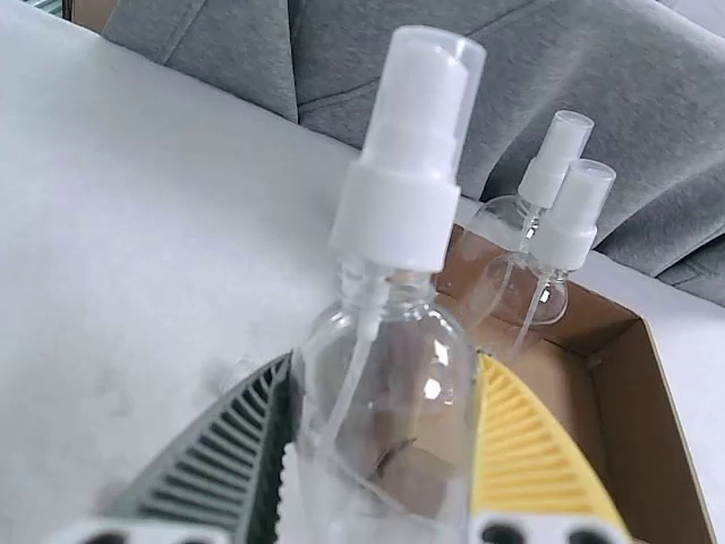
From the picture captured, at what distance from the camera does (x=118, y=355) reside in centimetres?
22.4

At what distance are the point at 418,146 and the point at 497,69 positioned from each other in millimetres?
301

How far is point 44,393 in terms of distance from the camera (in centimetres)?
20.0

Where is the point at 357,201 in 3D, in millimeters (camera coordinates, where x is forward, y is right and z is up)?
(88, -1, 12)

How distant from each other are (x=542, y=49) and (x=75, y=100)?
12.03 inches

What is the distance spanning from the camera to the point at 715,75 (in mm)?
341

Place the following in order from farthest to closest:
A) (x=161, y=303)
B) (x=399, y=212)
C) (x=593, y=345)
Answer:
(x=593, y=345)
(x=161, y=303)
(x=399, y=212)

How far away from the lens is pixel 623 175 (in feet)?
1.305

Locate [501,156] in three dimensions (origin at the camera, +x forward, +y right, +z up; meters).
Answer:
(0.409, 0.111, 0.093)

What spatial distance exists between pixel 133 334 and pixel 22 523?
0.280 ft

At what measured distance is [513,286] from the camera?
9.76 inches

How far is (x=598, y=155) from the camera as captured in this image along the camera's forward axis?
39.1 centimetres

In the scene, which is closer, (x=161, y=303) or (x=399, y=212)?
(x=399, y=212)

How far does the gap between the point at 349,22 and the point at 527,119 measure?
0.473ft

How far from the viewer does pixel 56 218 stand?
10.32 inches

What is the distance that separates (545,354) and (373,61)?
0.234m

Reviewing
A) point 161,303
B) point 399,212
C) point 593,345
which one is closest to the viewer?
point 399,212

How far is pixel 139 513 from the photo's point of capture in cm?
7.6

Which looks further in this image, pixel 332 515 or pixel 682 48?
pixel 682 48

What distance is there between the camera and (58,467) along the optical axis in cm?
18.5

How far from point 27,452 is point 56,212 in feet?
0.430

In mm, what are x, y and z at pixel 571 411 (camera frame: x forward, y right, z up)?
(310, 126, -84)
